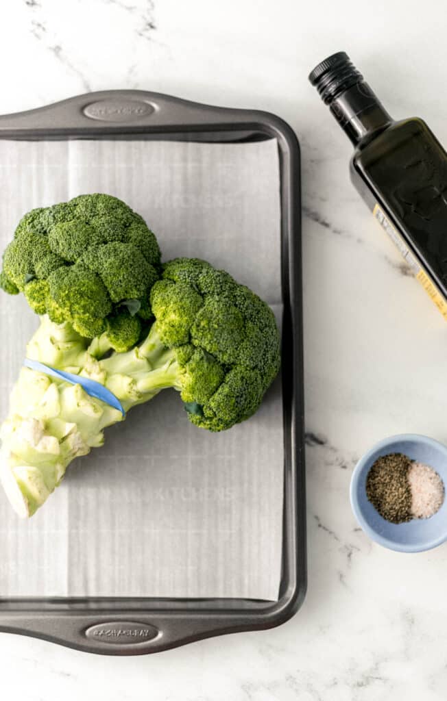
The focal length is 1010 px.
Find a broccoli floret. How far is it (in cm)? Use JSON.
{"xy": [206, 345], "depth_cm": 68.4}
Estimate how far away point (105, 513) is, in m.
0.756
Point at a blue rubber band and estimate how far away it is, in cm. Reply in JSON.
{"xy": [79, 380], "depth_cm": 70.7}
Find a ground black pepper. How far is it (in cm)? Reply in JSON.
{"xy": [391, 487], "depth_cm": 74.9}
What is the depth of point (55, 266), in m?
0.682
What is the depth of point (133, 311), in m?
0.694
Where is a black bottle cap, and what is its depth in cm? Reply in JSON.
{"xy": [334, 77], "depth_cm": 70.9}
